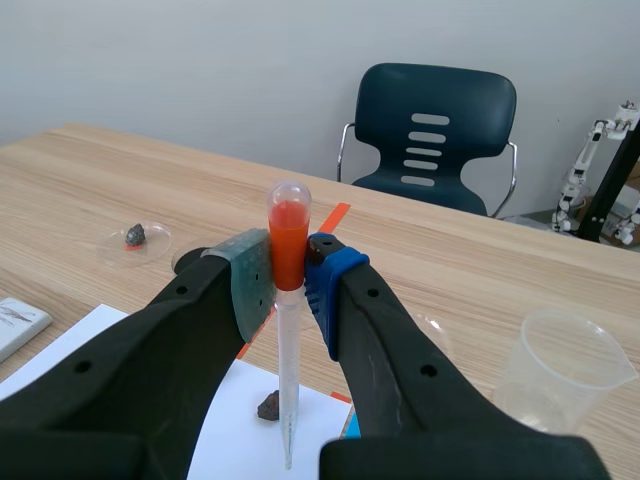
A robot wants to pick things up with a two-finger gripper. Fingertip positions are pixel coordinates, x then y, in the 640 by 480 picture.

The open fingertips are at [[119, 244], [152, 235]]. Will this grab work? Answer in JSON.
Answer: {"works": true}

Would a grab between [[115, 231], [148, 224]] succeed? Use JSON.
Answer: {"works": false, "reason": "misses"}

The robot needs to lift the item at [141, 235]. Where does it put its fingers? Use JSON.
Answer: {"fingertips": [[127, 254], [145, 224]]}

